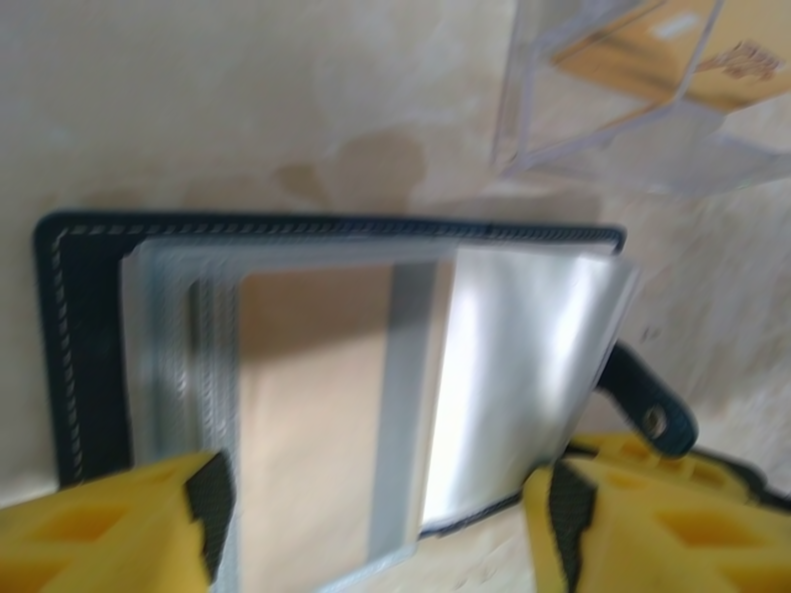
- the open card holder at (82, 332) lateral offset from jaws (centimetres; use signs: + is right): -6
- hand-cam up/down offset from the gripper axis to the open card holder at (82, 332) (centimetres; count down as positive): -3
